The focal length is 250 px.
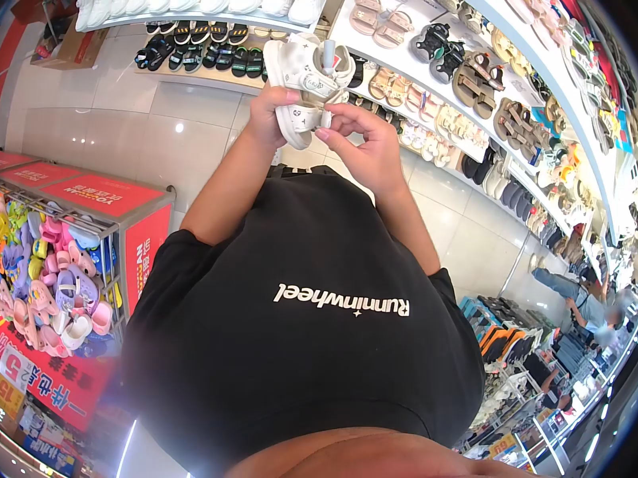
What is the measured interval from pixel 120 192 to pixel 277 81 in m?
1.23

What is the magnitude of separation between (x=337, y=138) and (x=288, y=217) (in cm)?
11.3

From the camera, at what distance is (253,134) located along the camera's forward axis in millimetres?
282

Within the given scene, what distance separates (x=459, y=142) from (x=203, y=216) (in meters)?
1.18

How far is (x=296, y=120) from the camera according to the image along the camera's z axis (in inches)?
10.48

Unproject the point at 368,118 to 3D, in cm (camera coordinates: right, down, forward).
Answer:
(5.8, -13.8, 25.3)

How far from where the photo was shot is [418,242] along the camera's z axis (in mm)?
352

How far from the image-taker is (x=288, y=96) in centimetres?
23.7

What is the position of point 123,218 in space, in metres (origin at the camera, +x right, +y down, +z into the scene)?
(-0.775, -0.083, 0.747)

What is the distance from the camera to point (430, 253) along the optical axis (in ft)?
1.25

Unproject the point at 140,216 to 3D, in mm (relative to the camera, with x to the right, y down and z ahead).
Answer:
(-774, -100, 857)

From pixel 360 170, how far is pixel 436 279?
0.24 metres

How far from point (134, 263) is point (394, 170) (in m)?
1.13

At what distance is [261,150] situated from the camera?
0.31 meters

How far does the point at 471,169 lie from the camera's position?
4.046 ft

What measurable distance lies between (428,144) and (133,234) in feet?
5.32

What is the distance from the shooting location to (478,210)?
1763 millimetres

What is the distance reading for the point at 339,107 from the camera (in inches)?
10.33
